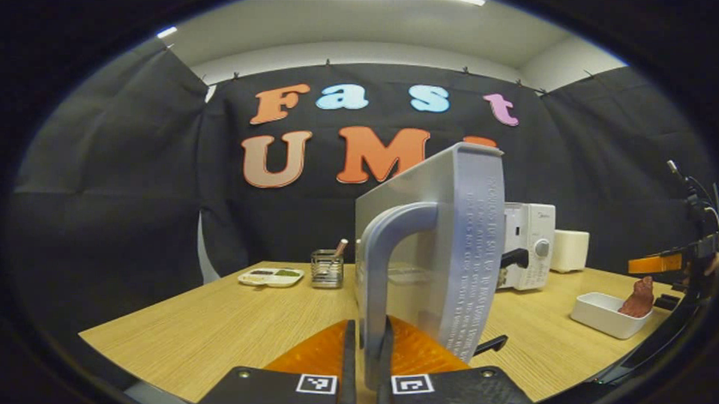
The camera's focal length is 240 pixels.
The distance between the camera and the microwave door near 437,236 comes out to 0.12 m.
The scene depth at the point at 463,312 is 0.11 m.
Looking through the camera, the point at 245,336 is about 0.26 m away.
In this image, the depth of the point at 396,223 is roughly 0.11 m.
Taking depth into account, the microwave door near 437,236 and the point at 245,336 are 0.32 m apart.
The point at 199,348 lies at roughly 0.20 m from the camera.
